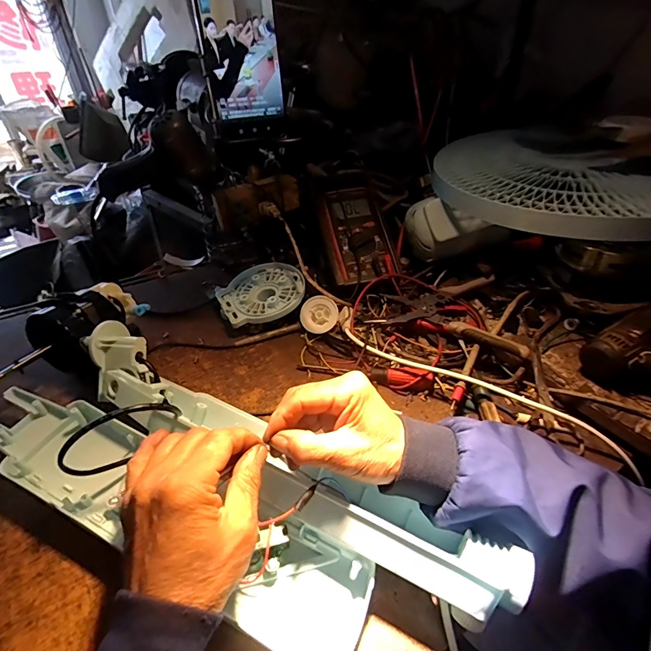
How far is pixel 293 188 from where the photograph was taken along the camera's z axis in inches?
24.15

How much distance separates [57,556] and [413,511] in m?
0.304

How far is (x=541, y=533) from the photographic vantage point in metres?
0.285

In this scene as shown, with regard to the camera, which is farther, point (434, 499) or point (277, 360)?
point (277, 360)

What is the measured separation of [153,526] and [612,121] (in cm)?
78.1

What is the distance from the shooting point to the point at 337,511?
0.973ft

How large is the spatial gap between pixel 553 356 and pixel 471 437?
0.261 meters

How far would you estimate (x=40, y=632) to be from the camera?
0.928 ft

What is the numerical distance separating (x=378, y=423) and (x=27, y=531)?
317mm

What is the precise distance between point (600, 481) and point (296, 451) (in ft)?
0.827

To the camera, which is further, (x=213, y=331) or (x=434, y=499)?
(x=213, y=331)

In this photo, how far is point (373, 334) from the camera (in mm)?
532

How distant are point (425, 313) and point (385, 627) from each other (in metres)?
0.348

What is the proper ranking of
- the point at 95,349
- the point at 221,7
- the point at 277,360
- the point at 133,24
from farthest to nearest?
the point at 133,24
the point at 277,360
the point at 95,349
the point at 221,7

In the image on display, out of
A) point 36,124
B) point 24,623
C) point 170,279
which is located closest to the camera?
point 24,623

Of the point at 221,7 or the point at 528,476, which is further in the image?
the point at 221,7

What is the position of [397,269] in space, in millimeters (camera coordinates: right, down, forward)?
(108, -84, 581)

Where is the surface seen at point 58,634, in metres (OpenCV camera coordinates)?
(-0.196, 0.226, 0.283)

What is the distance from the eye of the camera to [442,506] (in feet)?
0.985

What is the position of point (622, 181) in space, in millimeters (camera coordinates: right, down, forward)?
(388, -188, 504)

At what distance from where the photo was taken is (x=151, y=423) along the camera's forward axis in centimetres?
36.4

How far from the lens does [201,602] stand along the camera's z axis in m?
0.219

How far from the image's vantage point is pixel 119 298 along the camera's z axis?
1.580 feet
